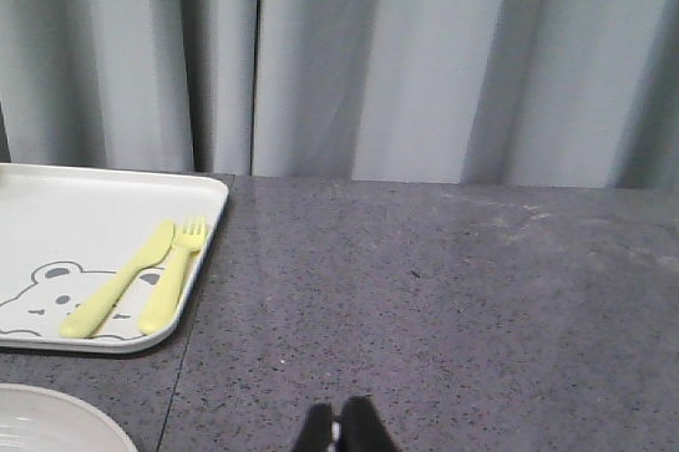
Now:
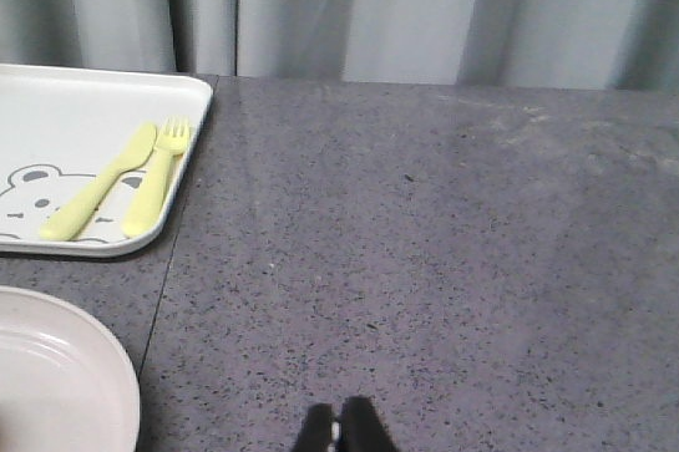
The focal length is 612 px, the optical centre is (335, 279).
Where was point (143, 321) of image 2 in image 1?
[156, 420]
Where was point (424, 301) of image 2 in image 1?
[432, 400]
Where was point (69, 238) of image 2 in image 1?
[87, 335]
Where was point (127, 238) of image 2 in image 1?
[143, 335]
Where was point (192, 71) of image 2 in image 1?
[210, 171]
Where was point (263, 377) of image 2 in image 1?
out of view
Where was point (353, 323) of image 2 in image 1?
hidden
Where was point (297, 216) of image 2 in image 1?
[307, 311]
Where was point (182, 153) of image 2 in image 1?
[198, 250]
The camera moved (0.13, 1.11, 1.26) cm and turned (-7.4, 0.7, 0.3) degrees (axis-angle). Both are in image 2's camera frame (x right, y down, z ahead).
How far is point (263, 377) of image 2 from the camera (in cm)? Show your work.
In image 1: out of view, so can't triangulate
Estimated depth ≈ 32.1 cm
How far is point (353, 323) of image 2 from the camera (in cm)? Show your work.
In image 1: hidden, so can't triangulate
Estimated depth ≈ 35.8 cm
